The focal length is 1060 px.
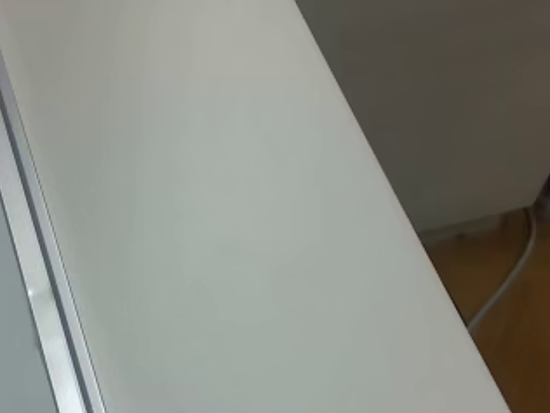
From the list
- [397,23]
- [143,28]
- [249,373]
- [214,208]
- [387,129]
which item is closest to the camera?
[249,373]

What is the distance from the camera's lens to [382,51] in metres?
0.971

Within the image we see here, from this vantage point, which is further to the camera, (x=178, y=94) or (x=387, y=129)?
(x=387, y=129)

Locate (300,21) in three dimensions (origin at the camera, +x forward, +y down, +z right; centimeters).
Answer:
(53.6, -9.1, 1.2)

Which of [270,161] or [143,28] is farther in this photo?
[143,28]

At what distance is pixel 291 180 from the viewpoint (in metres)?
0.467

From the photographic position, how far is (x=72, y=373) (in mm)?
393

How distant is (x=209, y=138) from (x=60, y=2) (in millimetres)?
113

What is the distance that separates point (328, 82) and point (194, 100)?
0.214 ft

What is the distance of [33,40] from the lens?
1.651 ft

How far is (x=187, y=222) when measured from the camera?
44.4 centimetres

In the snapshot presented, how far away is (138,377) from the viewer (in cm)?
39.3

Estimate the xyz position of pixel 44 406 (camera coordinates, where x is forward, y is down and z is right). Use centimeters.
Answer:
(38.2, 7.4, -8.5)

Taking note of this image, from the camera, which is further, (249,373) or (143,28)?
(143,28)

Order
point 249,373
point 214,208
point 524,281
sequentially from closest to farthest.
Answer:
point 249,373
point 214,208
point 524,281

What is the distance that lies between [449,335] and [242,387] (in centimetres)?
8.7

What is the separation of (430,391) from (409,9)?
0.580 meters

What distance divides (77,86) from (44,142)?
0.038 meters

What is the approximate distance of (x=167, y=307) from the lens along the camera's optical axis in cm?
41.5

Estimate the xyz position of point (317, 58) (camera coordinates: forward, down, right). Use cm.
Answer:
(52.0, -7.1, 2.0)

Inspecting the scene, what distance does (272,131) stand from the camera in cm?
48.5

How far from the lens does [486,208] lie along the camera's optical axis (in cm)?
127.6

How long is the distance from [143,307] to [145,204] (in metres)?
0.053
